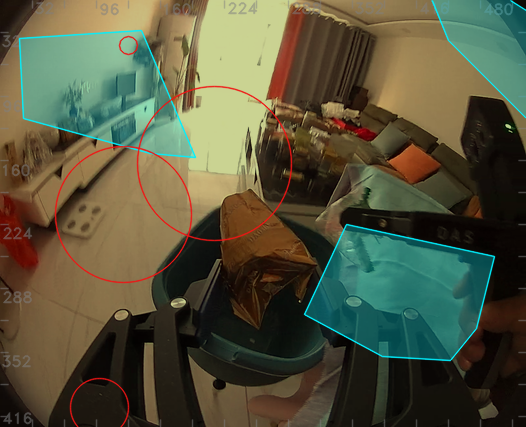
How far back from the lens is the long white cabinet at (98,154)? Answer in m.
1.16 meters

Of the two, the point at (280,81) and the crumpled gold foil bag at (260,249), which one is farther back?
the point at (280,81)

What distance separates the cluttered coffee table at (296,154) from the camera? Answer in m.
0.97 meters

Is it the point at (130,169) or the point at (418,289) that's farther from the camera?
the point at (130,169)

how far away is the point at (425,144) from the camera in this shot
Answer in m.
1.54 meters

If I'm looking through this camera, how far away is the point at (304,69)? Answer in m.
2.76 meters

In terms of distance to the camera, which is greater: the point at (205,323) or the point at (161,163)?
the point at (161,163)

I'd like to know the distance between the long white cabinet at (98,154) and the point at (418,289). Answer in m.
1.88 meters

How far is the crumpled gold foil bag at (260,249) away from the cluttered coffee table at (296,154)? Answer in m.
0.94 meters

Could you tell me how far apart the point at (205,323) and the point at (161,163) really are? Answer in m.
1.84 meters

